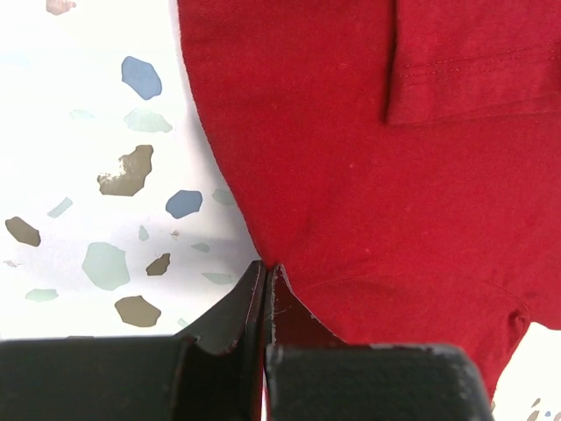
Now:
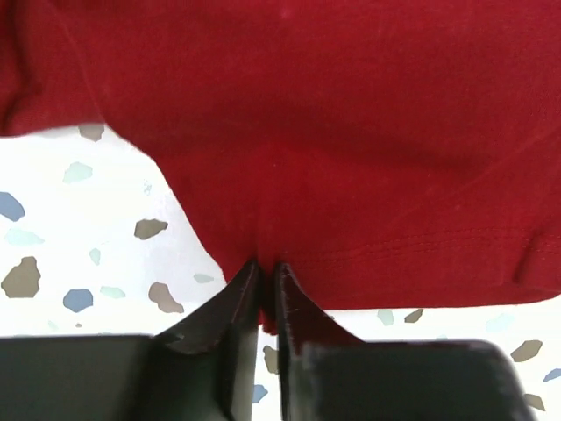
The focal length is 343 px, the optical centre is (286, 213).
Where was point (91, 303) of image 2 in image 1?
[197, 209]
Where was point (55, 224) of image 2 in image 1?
[191, 111]
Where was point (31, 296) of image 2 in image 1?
[131, 195]
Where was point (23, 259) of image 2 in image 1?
[138, 147]
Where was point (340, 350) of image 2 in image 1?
on the gripper
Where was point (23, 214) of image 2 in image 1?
[158, 94]
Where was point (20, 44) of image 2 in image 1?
out of view
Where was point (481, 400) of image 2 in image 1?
on the gripper
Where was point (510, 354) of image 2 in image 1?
hidden
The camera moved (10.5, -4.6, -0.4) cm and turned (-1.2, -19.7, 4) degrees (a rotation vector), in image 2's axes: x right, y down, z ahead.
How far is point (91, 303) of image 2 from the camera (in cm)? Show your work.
Match in image 1: (197, 209)
Lens distortion: small
With the camera's turn undone = (197, 209) rotated by (1.2, 19.7, -4) degrees = (317, 204)
Disparity in x = 317 - 91 = 226 px
Pixels from centre = 317 - 286 = 31 px
Depth = (focal length × move right - pixels from centre × move ahead) / disparity = (343 × 10.5 - 31 × (-0.4)) / 226 = (3601.5 - (-12.4)) / 226 = 3613.9 / 226 = 16.0 cm
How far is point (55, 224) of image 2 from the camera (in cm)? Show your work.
Match in image 1: (191, 111)
Lens distortion: small
With the camera's turn undone = (191, 111) rotated by (1.2, 19.7, -4) degrees = (304, 110)
Disparity in x = 304 - 55 = 249 px
Pixels from centre = 304 - 286 = 18 px
Depth = (focal length × move right - pixels from centre × move ahead) / disparity = (343 × 10.5 - 18 × (-0.4)) / 249 = (3601.5 - (-7.2)) / 249 = 3608.7 / 249 = 14.5 cm
